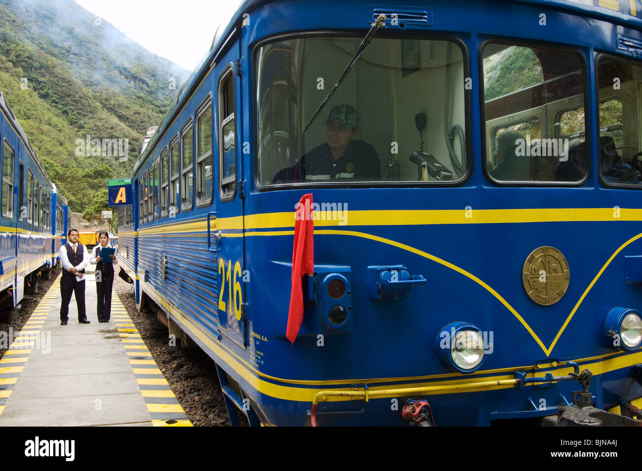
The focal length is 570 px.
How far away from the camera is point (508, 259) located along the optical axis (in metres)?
3.17

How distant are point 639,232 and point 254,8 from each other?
108 inches

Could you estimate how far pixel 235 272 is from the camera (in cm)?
348

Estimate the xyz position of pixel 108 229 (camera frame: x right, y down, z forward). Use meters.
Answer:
(-19.36, -0.56, 52.22)

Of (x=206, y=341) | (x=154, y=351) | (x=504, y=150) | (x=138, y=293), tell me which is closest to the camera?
(x=504, y=150)

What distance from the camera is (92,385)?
20.9ft

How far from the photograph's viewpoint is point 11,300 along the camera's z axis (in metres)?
9.68

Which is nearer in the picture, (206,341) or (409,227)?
(409,227)

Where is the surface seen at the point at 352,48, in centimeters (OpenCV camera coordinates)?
(17, -101, 309)

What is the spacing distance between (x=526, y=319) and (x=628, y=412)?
1083mm

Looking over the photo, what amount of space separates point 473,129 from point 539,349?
130 centimetres

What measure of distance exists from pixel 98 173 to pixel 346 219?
228 ft

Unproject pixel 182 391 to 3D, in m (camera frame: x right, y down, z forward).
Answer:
(-1.52, 1.73, 6.32)

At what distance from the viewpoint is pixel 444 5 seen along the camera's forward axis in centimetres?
308

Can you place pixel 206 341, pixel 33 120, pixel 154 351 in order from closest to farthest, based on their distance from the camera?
1. pixel 206 341
2. pixel 154 351
3. pixel 33 120

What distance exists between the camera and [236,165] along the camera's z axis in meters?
3.44

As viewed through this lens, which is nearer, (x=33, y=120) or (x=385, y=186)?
(x=385, y=186)

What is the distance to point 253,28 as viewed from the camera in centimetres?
317

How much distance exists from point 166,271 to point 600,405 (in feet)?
15.7

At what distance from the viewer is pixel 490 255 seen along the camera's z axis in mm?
3135

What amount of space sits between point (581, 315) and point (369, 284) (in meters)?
1.38

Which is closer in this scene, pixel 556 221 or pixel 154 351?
pixel 556 221

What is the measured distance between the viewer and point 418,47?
10.3ft
